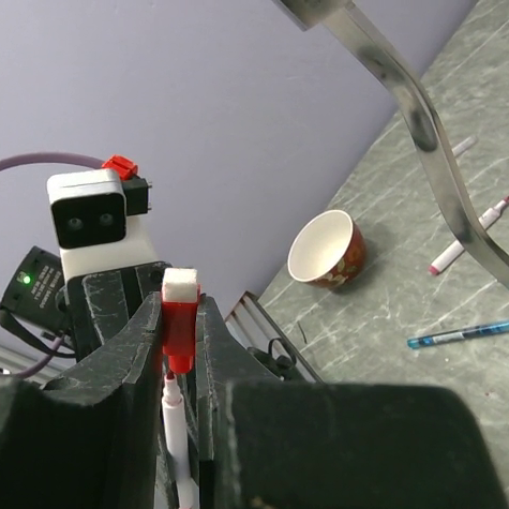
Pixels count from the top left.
Q: After rotating the photo 90 degrees clockwise, is the small cup at x=322, y=241 higher or lower than the pink-tipped marker at x=493, y=213?
A: Higher
Q: If a robot mixed up left and right and fetched what it thought was the right one of the pink-tipped marker at x=493, y=213 and the small cup at x=322, y=241 in this image, which would it bring, the small cup at x=322, y=241 or the pink-tipped marker at x=493, y=213?
A: The small cup
Q: If the small cup at x=322, y=241 were perfectly sharp in this shot, would any blur on the blue pen at x=448, y=334 come from it being behind the focus or in front of the focus?
A: In front of the focus
